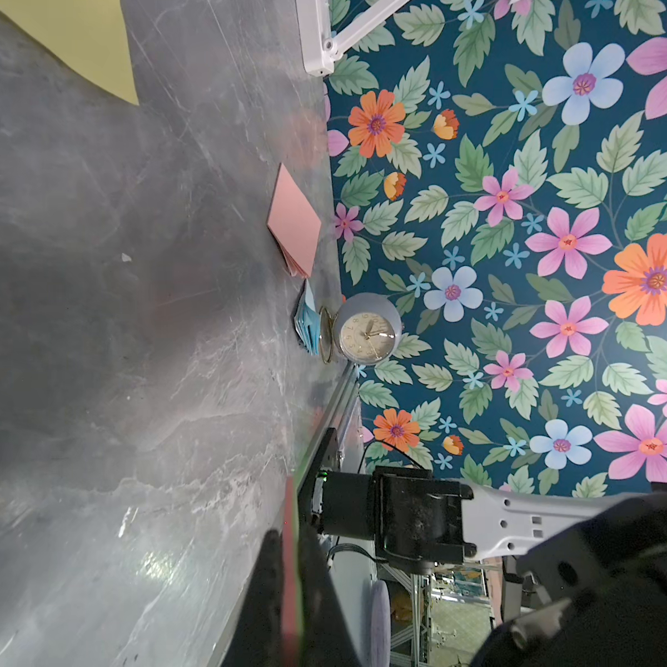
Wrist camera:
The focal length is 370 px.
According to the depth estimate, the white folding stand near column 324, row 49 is 43.4 centimeters from the camera.
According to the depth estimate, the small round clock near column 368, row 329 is 47.4 centimeters from the camera.
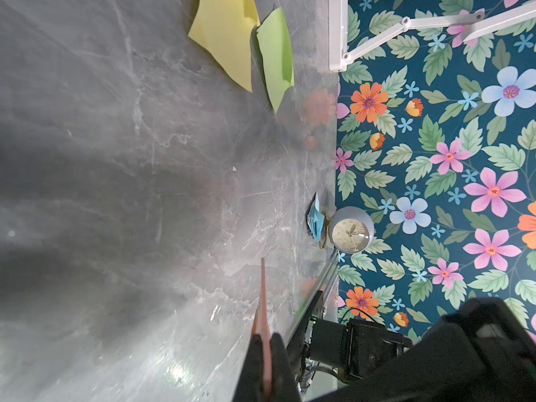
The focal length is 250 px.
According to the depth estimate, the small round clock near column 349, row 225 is 49.7 centimeters from the camera.
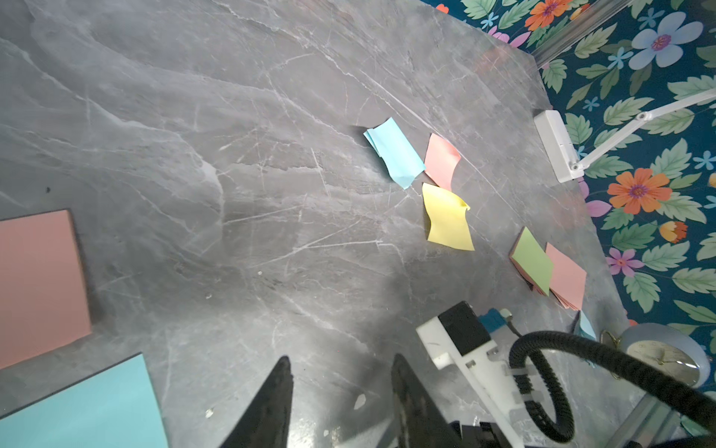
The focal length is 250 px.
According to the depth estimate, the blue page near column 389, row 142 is 31.0 centimeters from the camera.
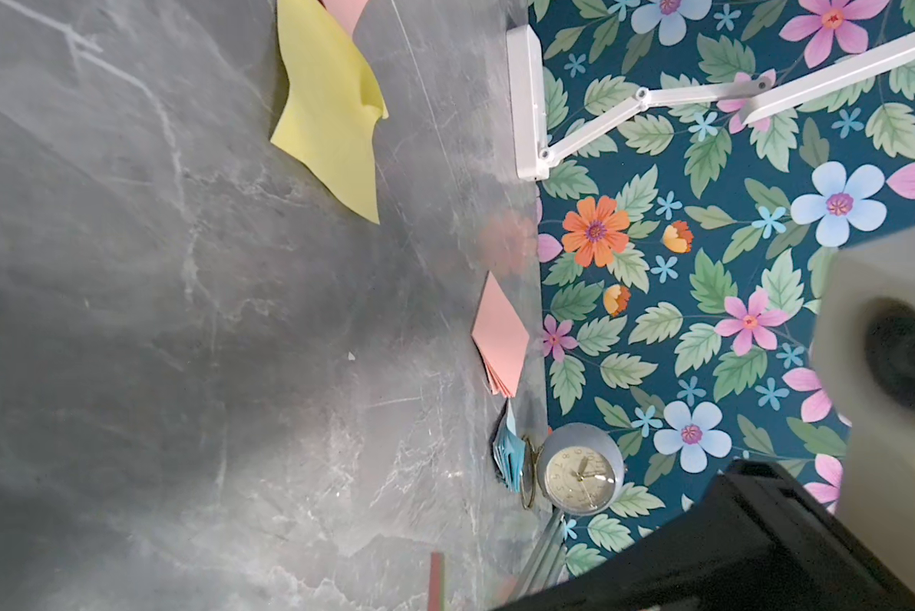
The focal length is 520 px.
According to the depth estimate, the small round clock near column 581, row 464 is 52.4 centimeters from the camera.
